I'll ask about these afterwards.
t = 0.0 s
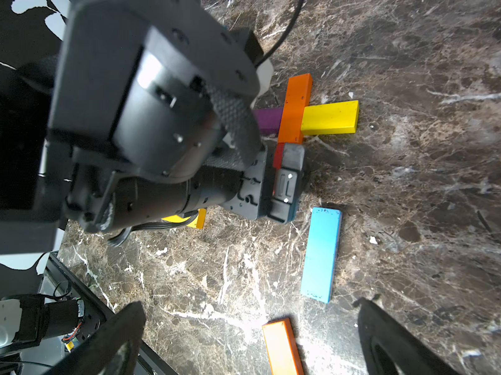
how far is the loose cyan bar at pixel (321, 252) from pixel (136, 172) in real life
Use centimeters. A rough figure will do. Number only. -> 19
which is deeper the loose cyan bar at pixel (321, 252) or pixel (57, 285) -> pixel (57, 285)
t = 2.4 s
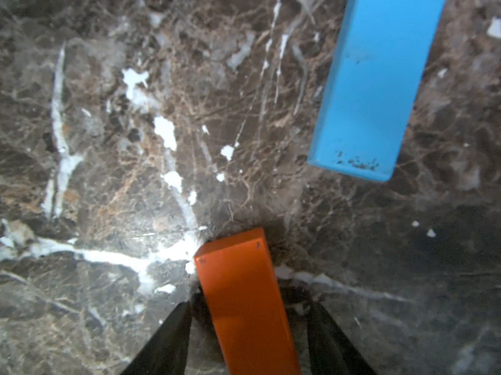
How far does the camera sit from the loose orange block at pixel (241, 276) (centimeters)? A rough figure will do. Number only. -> 8
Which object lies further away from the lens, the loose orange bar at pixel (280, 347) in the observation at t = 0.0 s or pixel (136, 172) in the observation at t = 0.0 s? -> loose orange bar at pixel (280, 347) in the observation at t = 0.0 s
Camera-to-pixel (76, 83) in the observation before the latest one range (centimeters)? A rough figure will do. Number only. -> 7
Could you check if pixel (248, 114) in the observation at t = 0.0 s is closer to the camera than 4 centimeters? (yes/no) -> No.
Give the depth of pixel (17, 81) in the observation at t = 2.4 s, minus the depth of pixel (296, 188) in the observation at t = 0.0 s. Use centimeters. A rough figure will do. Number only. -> -10
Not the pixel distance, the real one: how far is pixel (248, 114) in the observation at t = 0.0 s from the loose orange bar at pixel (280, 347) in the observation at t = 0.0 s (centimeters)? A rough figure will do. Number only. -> 22
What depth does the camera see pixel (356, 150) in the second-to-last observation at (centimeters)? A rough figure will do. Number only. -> 24
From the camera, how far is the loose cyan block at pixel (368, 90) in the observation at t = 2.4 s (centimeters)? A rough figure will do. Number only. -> 8
